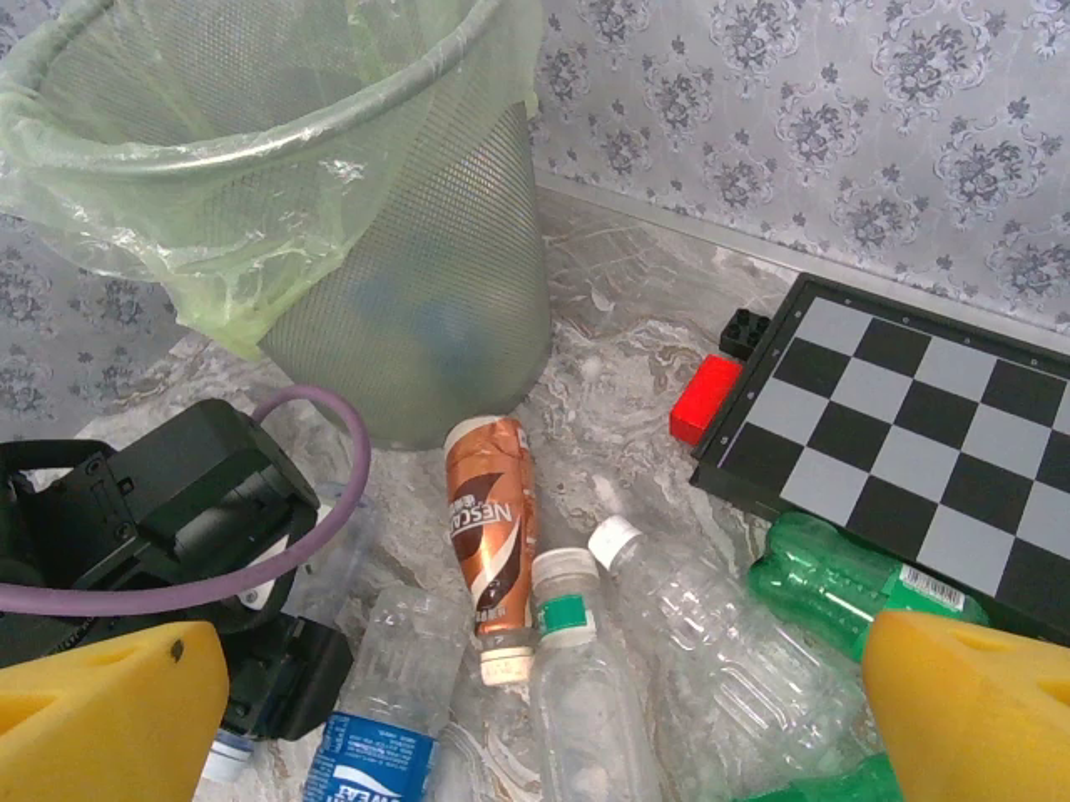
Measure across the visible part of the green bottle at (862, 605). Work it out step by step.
True span: about 5.7 cm
Edge pixels: (840, 650), (888, 556)
Span in pixels = sqrt((888 - 840)^2 + (650 - 556)^2) = 106 px
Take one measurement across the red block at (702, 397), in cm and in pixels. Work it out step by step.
True span: about 6.7 cm
Edge pixels: (677, 438), (727, 359)
Span in pixels = sqrt((727 - 677)^2 + (438 - 359)^2) = 93 px
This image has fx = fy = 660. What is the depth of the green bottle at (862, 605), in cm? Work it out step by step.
Distance = focal length * true span / span in pixels = 660 * 5.7 / 106 = 35.5 cm
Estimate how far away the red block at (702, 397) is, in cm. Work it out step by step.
Distance = focal length * true span / span in pixels = 660 * 6.7 / 93 = 47.5 cm
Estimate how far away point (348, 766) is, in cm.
33.2
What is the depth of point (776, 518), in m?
0.414
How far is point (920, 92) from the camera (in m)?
0.424
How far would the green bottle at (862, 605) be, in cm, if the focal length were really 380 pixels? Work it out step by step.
Distance = focal length * true span / span in pixels = 380 * 5.7 / 106 = 20.4 cm
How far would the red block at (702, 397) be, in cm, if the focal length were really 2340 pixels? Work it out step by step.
Distance = focal length * true span / span in pixels = 2340 * 6.7 / 93 = 168.6 cm
